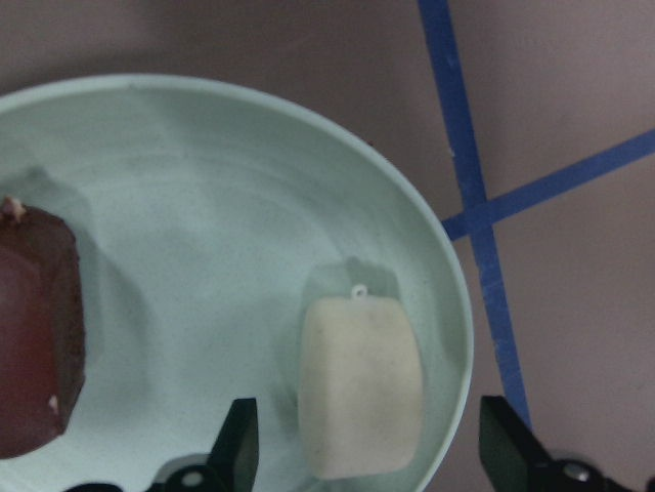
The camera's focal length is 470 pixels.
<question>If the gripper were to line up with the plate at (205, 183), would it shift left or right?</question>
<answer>Pretty sure it's left.</answer>
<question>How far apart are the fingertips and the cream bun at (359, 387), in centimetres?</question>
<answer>About 2.0 centimetres straight-line.</answer>
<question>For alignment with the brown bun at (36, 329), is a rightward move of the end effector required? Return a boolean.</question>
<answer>False</answer>
